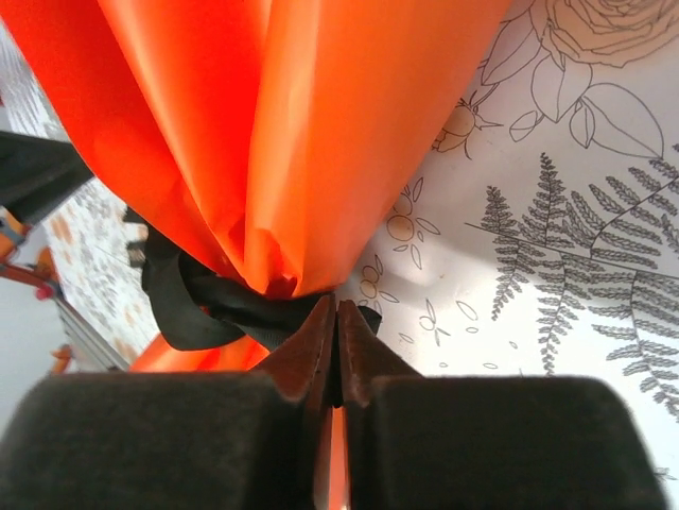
Verify: the spot at pixel 344,86 has smaller depth from the camera than the spot at pixel 141,233. Return a boolean.
Answer:
True
Could you work out the distance between the spot at pixel 84,332 and the spot at pixel 636,162? Answer in a sentence.
Answer:
The spot at pixel 636,162 lies at a distance from the spot at pixel 84,332 of about 70.2 cm.
Is it the spot at pixel 582,22 or the spot at pixel 82,328 that's farther from the camera? Answer in a sentence.
Answer:
Measured from the camera, the farther of the spot at pixel 582,22 and the spot at pixel 82,328 is the spot at pixel 82,328.
